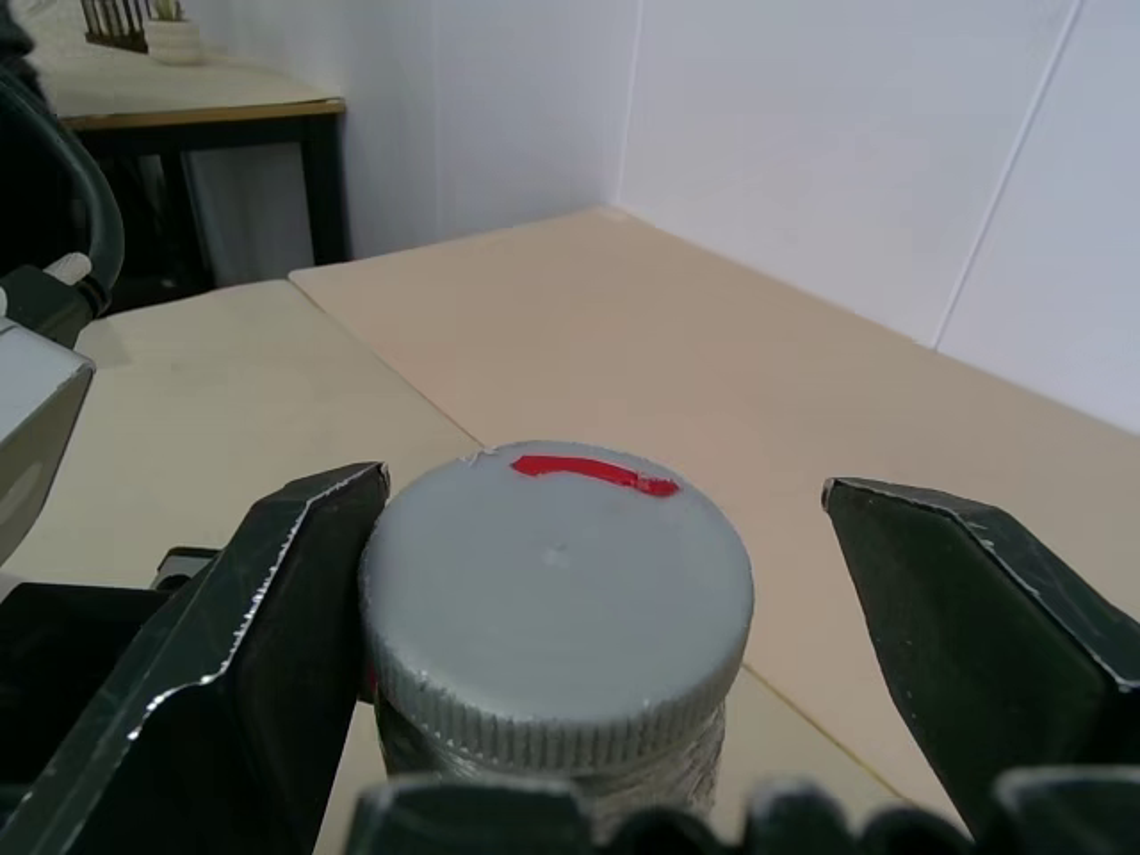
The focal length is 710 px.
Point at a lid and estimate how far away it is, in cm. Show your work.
Location: (556, 590)
Opposite edges: (362, 606), (750, 606)
Size in pixels = 750 - 362 = 388 px
Physical size ≈ 4.2 cm
Depth = focal length · physical size / size in pixels = 710 · 4.2 / 388 = 7.7 cm
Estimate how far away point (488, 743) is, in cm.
6.3
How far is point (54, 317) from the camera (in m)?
0.10
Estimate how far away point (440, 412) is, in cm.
45.9
